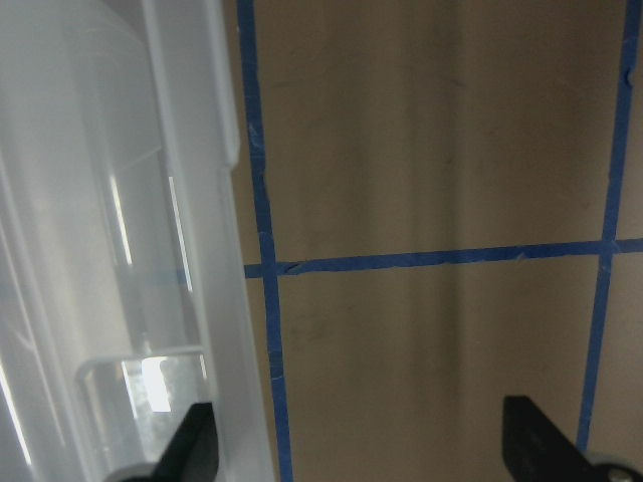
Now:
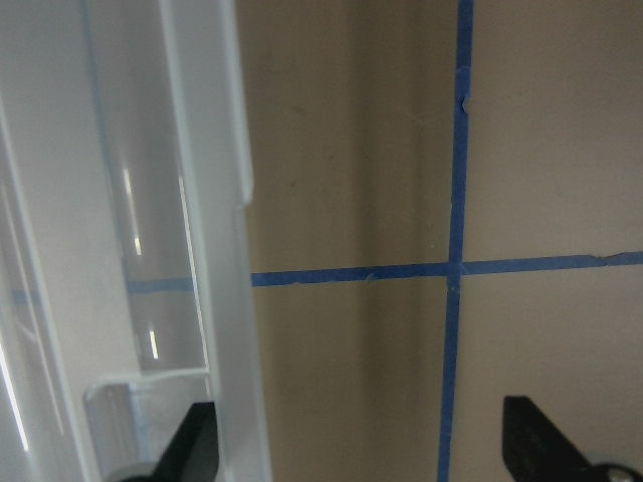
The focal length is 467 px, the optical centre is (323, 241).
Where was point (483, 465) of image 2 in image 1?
[620, 450]
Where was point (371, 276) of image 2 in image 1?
[521, 255]
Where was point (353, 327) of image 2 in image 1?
[499, 308]
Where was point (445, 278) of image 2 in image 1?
[597, 257]
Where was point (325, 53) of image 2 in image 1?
[491, 25]
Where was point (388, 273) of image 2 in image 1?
[539, 252]
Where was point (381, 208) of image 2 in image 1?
[537, 185]
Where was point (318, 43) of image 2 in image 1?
[485, 15]
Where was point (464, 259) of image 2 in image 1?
[618, 237]
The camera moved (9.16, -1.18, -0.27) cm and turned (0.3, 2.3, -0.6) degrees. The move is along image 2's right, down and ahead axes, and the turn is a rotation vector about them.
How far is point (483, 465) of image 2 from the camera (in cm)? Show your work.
Same point in image 1: (620, 450)
Lens distortion: small
With the camera's turn undone = (620, 450) rotated by (-0.3, -2.3, 0.6) degrees = (593, 451)
Shift in x = 593 − 483 = 110 px
Pixels from centre = 593 − 323 = 270 px
Depth = (focal length × move right − pixels from centre × move ahead) / shift = (467 × 9.16 − 270 × (-0.27)) / 110 = (4277.72 − (-72.9)) / 110 = 4350.62 / 110 = 39.6 cm
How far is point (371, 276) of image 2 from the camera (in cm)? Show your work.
Same point in image 1: (521, 255)
Lens distortion: small
With the camera's turn undone = (521, 255) rotated by (-0.3, -2.3, 0.6) degrees = (499, 259)
Shift in x = 499 − 371 = 128 px
Pixels from centre = 499 − 323 = 176 px
Depth = (focal length × move right − pixels from centre × move ahead) / shift = (467 × 9.16 − 176 × (-0.27)) / 128 = (4277.72 − (-47.52)) / 128 = 4325.24 / 128 = 33.8 cm
